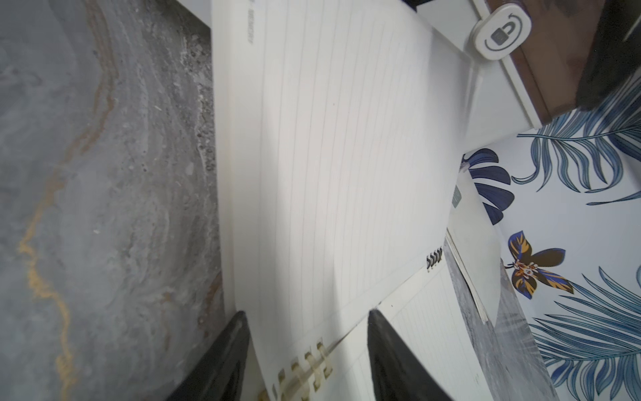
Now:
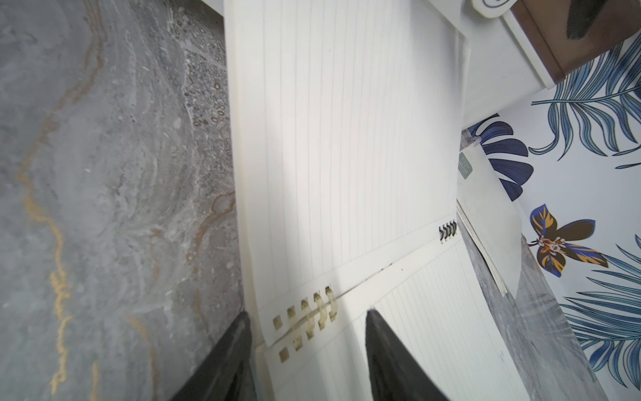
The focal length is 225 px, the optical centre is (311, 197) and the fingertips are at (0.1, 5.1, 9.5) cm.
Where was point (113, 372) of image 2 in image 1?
out of view
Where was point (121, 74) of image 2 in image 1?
[133, 115]
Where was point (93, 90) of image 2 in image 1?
[103, 136]
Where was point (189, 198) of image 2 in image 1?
[201, 254]
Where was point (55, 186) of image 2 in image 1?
[62, 254]
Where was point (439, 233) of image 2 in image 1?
[427, 262]
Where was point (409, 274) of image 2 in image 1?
[398, 310]
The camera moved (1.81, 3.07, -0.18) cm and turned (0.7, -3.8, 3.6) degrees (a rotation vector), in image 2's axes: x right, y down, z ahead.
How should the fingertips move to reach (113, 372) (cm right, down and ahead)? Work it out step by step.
Same point in image 1: out of view, so can't triangulate
Depth ≈ 8.3 cm
Right of the camera ≈ -7.3 cm
Down from the camera ≈ 6.1 cm
Offset = (right, down, depth) - fingertips = (-7.3, 6.1, 8.3) - (0.1, 5.1, 9.5) = (-7.4, 1.0, -1.2) cm
If I closed now, would that point be between the fingertips? no
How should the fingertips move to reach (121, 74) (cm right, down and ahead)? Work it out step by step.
Same point in image 1: (133, 115)
Lens distortion: small
With the camera's turn undone = (133, 115) rotated by (-0.7, 3.8, -3.6) degrees = (152, 132)
Parallax in y = 132 - 74 = 58 px
Pixels from centre = 132 - 197 = -65 px
Depth = (focal length · move down - pixels from centre · move ahead) / parallax = (225 · 3.07 - (-65) · (-0.18)) / 58 = (690.75 - 11.7) / 58 = 679.05 / 58 = 11.7 cm
Right of the camera ≈ -9.9 cm
Down from the camera ≈ -6.0 cm
Offset = (right, down, depth) - fingertips = (-9.9, -6.0, 11.7) - (0.1, 5.1, 9.5) = (-10.0, -11.1, 2.2) cm
If I closed now, would that point be between the fingertips? no
